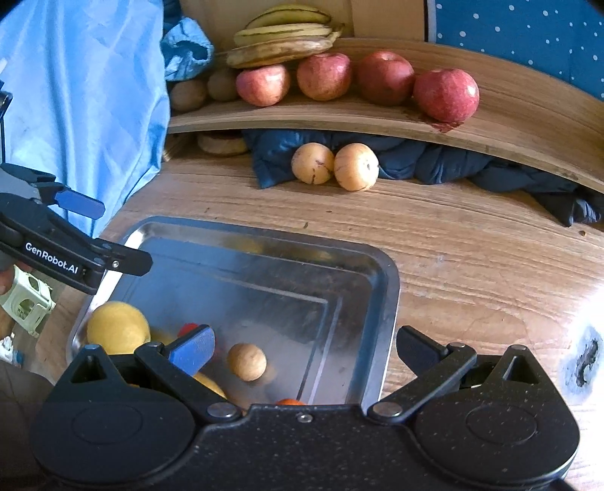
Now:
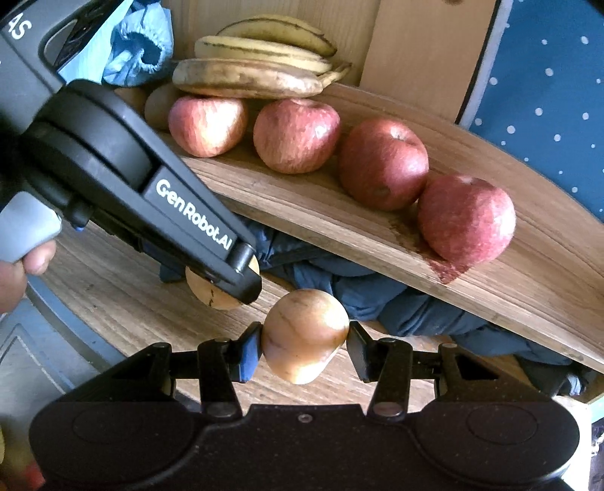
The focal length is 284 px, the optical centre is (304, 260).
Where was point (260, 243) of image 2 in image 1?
[323, 143]
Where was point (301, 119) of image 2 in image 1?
[326, 64]
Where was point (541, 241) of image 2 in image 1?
[518, 104]
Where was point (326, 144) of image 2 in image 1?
[346, 75]
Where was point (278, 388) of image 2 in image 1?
[359, 223]
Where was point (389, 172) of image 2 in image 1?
[388, 78]
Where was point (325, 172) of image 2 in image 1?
[352, 94]
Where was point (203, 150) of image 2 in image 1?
[268, 100]
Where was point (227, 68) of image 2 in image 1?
[271, 46]
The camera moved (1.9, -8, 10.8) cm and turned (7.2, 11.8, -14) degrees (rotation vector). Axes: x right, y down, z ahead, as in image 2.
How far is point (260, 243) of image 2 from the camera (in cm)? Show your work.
Match in image 1: (323, 143)
Lens distortion: too large to triangulate
Estimated depth ≈ 20.8 cm
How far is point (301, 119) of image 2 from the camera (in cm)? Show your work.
Match in image 1: (326, 64)
Lens distortion: too large to triangulate
Estimated depth ≈ 17.9 cm
